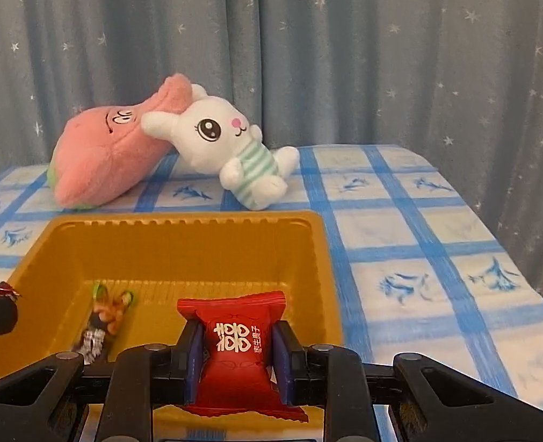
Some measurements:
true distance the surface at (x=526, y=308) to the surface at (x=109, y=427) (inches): 15.8
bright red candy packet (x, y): (x=238, y=351)
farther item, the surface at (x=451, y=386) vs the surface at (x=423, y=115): surface at (x=423, y=115)
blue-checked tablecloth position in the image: (x=425, y=249)
